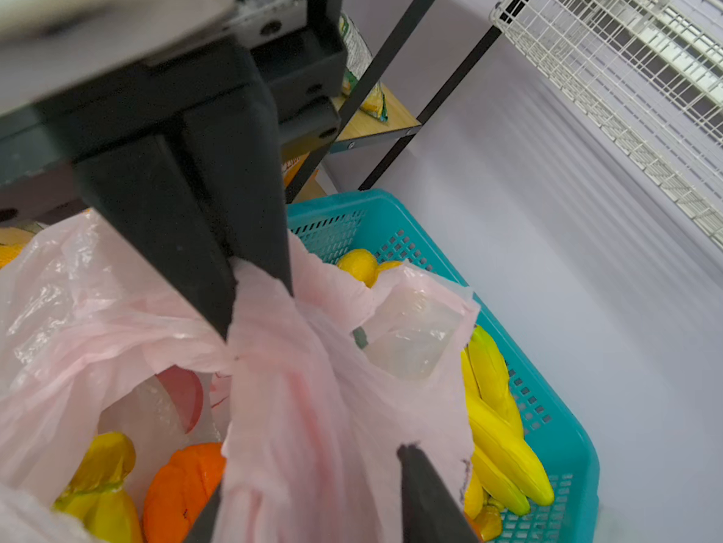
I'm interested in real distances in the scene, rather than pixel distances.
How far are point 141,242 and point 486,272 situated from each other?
0.500 m

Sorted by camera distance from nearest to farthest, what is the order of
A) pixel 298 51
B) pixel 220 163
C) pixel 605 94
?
pixel 220 163
pixel 298 51
pixel 605 94

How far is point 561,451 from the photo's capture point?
45.9cm

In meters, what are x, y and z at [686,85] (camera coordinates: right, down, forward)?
(0.286, -0.156, 0.382)

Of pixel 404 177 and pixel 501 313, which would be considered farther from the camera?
pixel 404 177

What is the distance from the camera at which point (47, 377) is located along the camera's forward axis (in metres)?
0.123

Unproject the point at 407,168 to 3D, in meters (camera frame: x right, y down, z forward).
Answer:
(0.065, -0.143, 0.600)

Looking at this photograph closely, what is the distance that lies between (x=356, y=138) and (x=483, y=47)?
0.192 meters

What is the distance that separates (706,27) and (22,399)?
534 mm

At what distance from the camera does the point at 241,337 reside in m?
0.085

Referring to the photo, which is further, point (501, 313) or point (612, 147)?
point (501, 313)

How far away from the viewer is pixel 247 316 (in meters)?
0.088

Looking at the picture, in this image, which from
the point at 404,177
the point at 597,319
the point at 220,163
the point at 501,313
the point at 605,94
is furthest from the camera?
the point at 404,177

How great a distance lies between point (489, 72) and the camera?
51.4cm

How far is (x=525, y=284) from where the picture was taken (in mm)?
516

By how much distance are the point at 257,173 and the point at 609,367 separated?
1.595 ft

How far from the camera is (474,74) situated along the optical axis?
526 millimetres

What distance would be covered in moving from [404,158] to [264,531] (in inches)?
22.61

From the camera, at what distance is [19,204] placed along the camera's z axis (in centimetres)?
8.6

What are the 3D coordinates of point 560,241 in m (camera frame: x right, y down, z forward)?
(0.222, -0.034, 0.487)

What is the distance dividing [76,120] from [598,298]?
50.2 centimetres

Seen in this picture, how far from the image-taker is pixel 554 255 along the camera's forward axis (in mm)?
492

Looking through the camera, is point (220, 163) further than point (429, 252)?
No
